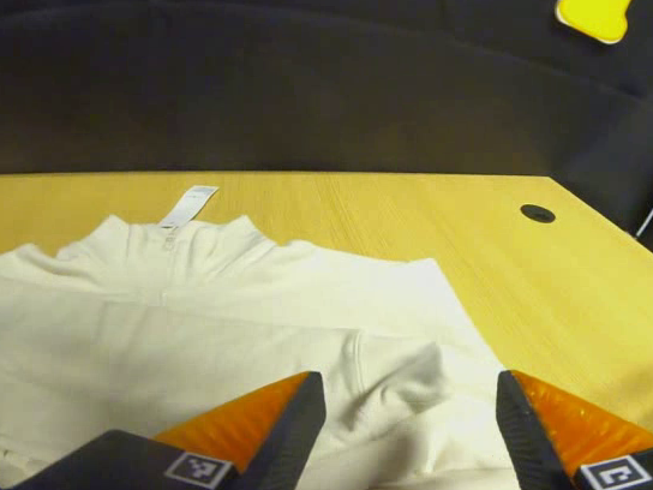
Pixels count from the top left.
The garment @ <153, 333> is at a depth of 10.3 inches.
The camera sees pixel <519, 123> at a depth of 19.5 inches.
The table @ <609, 309> appears at a camera distance of 13.2 inches.
Seen from the camera, pixel <171, 376> lies further off than pixel <263, 443> by about 5.4 inches.
The estimated distance from the garment @ <153, 333> to the table @ <609, 309> is 17.4 inches.
Along the camera's viewing axis, pixel <198, 83> is 15.0 inches out.
Between pixel <211, 219> and pixel <189, 360>, the more distant from the lens is pixel <211, 219>.
